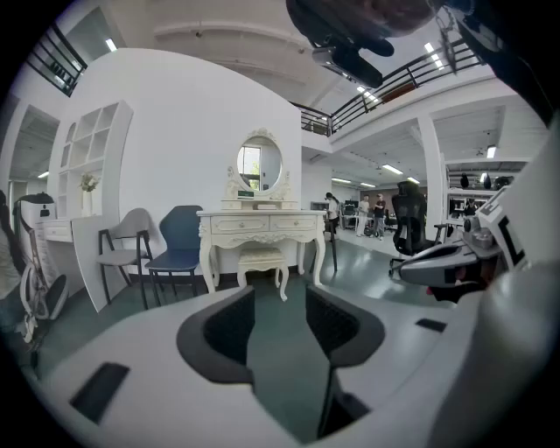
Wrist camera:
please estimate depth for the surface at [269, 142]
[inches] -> 45.0
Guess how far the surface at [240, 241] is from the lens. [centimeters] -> 80.0
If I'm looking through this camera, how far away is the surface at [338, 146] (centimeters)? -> 276.6
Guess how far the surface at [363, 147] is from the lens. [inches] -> 101.3
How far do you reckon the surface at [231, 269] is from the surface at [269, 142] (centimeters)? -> 128.5
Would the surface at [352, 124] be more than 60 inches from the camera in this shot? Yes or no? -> yes
